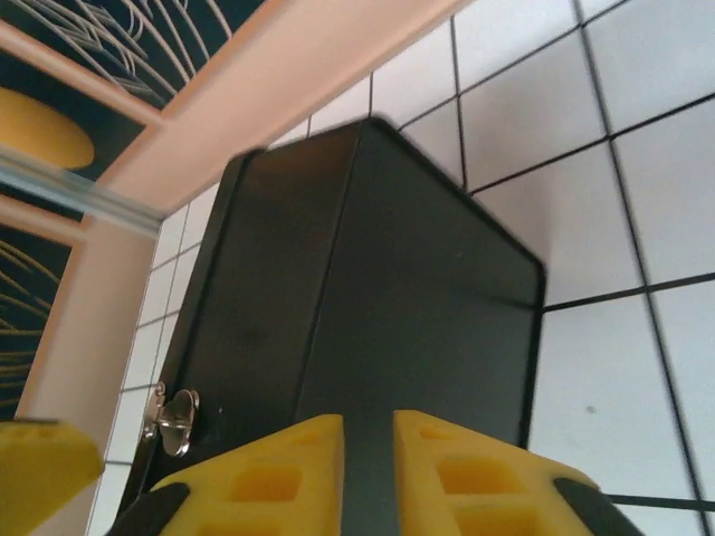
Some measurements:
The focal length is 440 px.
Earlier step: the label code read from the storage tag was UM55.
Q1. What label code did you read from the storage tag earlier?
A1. The label code was UM55.

Q2. between the spot at pixel <316, 153> and the spot at pixel <713, 156> which is further from camera
Answer in a sentence.
A2. Between the spot at pixel <316, 153> and the spot at pixel <713, 156>, the greater distance from the camera belongs to the spot at pixel <713, 156>.

Q3. I wonder if the spot @ <173, 421> is further away from the camera than the spot @ <279, 67>. (yes/no)
A3. No

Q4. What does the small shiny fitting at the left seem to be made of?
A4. It seems to be made of metal.

Q5. distance between the spot @ <279, 67> and the spot @ <173, 421> in millimetres? No need to be exact. Answer in a sentence.
A5. distance from the spot @ <279, 67> to the spot @ <173, 421> is roughly 469 millimetres

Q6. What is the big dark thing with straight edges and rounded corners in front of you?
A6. It is a black box with a shiny fitting on one side.

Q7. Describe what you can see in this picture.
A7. A black box with a silvery fitting sits against white tiles with dark grout lines, with yellow gripper fingers in front and peach-coloured framing around dark panels at the left.

Q8. What's the z-distance of the spot at pixel <645, 424> from the camera in millimetres? No need to be exact. Answer in a sentence.
A8. The spot at pixel <645, 424> appears at a camera distance of 211 millimetres.

